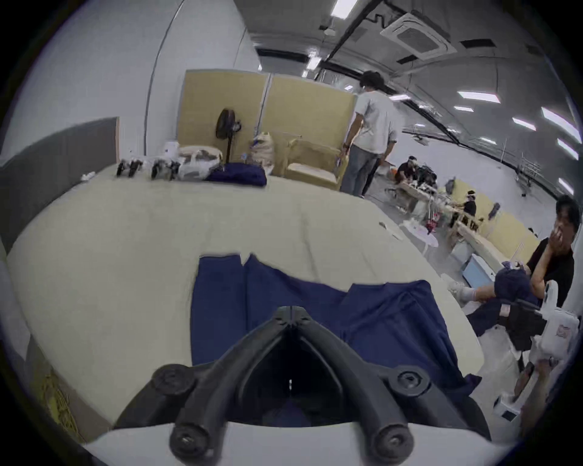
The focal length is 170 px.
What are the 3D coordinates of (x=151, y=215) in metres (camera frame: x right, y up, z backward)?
(-0.447, 0.057, -0.430)

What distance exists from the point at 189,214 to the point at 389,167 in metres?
8.08

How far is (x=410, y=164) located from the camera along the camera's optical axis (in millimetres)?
3692

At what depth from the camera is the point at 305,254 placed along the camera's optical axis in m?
0.46

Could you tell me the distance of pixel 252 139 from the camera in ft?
5.65

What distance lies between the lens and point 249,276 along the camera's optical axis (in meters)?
0.34

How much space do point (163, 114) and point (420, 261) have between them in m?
2.41

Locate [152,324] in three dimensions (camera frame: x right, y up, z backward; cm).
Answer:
(-23.3, -15.2, -20.0)

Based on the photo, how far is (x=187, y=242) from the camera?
384 mm

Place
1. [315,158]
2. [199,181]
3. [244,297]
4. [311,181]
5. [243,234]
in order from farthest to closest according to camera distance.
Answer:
1. [315,158]
2. [311,181]
3. [199,181]
4. [243,234]
5. [244,297]

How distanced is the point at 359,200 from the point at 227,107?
66.71 inches

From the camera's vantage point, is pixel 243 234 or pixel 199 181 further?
pixel 199 181

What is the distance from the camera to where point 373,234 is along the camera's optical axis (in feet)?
2.24

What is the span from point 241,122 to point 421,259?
6.606 ft

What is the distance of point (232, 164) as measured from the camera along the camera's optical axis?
875 millimetres

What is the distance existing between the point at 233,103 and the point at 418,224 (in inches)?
82.07

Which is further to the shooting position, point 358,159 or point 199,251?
point 358,159

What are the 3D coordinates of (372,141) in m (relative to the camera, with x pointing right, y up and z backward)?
(0.787, 0.903, -1.414)

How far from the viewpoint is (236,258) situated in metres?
0.37

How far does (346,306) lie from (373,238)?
0.41 m

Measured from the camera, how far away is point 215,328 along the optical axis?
0.769 ft

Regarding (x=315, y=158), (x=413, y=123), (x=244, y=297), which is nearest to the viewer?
(x=244, y=297)

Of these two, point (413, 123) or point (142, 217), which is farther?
point (413, 123)
